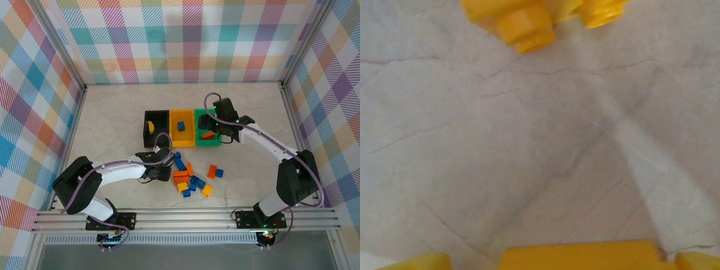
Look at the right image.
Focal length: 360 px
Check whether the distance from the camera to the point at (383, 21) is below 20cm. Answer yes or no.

yes

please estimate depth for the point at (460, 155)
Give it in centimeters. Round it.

9cm

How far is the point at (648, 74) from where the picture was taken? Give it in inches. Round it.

3in

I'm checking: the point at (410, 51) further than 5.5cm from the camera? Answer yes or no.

yes

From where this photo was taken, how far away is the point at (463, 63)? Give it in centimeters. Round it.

9cm

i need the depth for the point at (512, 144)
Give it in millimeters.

92mm

